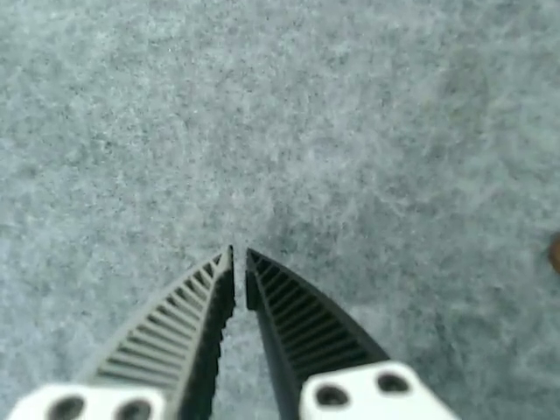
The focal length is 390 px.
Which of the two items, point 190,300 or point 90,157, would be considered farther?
point 90,157

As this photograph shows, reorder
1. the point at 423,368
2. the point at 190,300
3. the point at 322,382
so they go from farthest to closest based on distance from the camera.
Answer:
the point at 423,368 > the point at 190,300 > the point at 322,382

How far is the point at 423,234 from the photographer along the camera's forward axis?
14.6 cm

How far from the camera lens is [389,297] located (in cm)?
14.4

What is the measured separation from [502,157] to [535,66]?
38 millimetres

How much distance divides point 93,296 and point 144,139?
6.4cm

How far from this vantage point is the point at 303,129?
0.154 meters

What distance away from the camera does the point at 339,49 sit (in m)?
0.157

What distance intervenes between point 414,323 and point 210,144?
102 mm

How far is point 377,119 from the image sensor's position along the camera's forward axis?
0.500 feet

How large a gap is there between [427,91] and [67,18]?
0.151m

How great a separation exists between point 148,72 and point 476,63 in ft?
0.424

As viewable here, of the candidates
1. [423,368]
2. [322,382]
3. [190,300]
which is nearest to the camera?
[322,382]

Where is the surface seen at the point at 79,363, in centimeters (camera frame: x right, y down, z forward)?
(-7.6, 5.7, 15.0)

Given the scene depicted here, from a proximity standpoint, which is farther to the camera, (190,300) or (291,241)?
(291,241)

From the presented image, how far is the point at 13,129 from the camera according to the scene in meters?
0.163

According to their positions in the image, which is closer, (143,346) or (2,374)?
(143,346)

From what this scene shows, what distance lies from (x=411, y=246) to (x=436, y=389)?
0.051m

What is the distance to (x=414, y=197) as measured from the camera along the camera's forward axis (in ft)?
0.484

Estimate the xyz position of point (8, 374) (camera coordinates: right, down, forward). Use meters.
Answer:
(-0.105, 0.063, 0.152)

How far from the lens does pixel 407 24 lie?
15.6 centimetres

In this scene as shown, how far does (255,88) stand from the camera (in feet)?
0.516

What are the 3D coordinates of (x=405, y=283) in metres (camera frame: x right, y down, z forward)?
(0.046, 0.026, 0.144)
